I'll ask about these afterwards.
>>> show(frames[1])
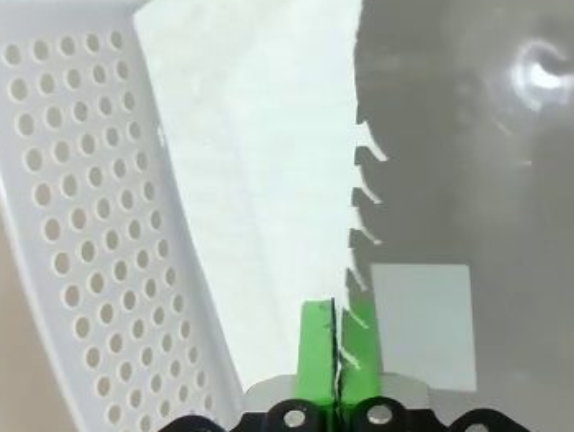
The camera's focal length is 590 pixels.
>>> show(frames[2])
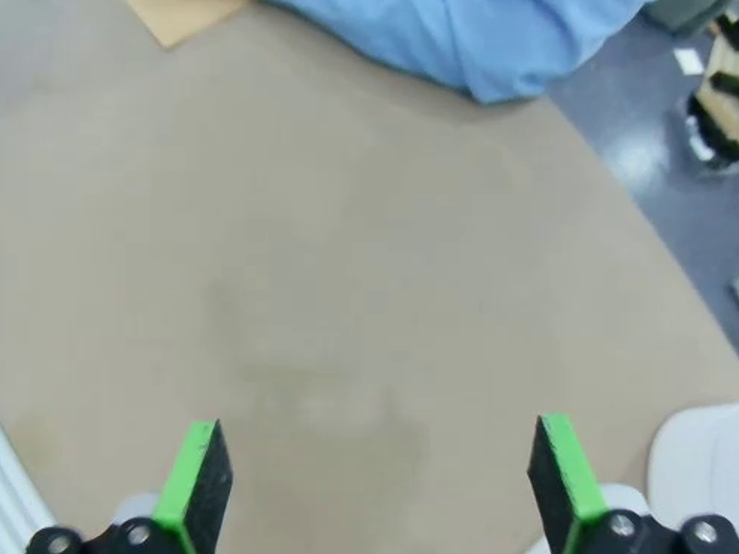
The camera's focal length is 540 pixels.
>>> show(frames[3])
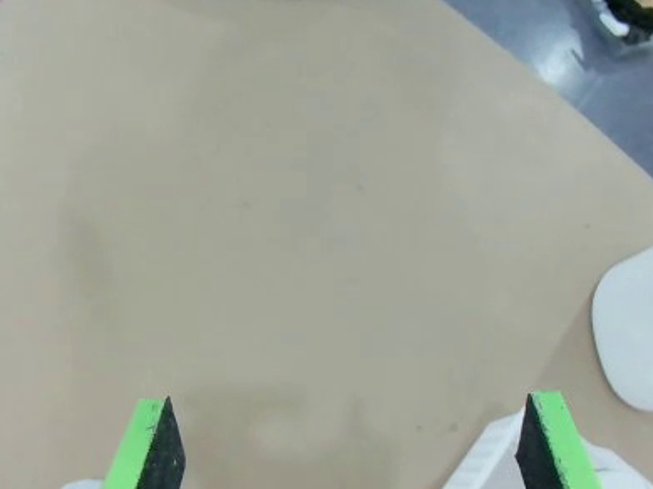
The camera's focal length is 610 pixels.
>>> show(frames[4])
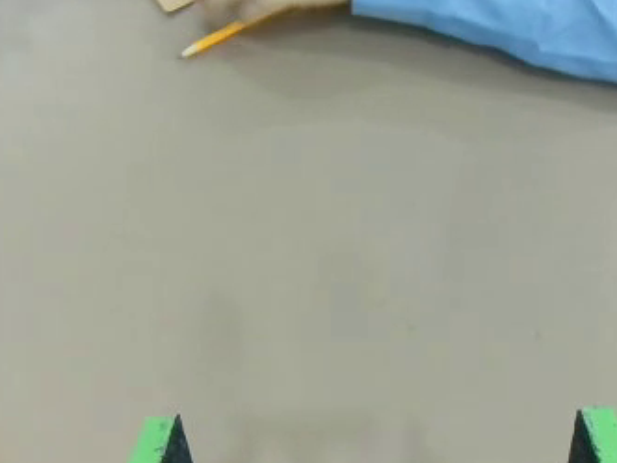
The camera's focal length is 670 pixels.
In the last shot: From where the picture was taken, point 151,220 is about 46.2 cm away.
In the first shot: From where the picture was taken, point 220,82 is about 20.5 cm away.
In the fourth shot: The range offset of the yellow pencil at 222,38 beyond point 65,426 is 9.4 cm.
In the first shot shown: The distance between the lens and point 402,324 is 20.9 cm.
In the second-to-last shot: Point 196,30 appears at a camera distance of 49.0 cm.
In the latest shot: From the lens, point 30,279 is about 44.6 cm away.
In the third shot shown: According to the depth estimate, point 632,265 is 43.2 cm from the camera.
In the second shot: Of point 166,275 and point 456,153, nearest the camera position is point 166,275.
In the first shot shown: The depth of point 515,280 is 18.4 cm.
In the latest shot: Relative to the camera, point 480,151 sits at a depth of 48.5 cm.
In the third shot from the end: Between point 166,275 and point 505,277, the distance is 28.6 cm.
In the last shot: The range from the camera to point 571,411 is 41.9 cm.
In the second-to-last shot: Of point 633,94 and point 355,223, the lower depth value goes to point 355,223.
